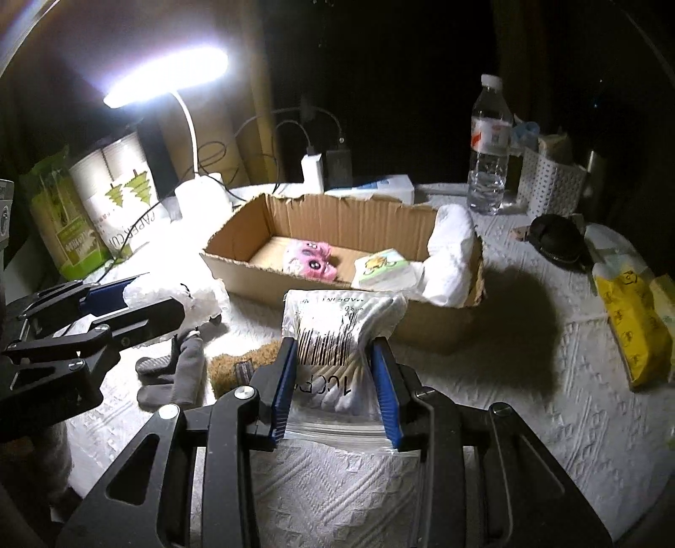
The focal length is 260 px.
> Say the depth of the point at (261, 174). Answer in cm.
60.6
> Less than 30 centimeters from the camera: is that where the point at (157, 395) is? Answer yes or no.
yes
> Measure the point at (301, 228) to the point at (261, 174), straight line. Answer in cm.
36.6
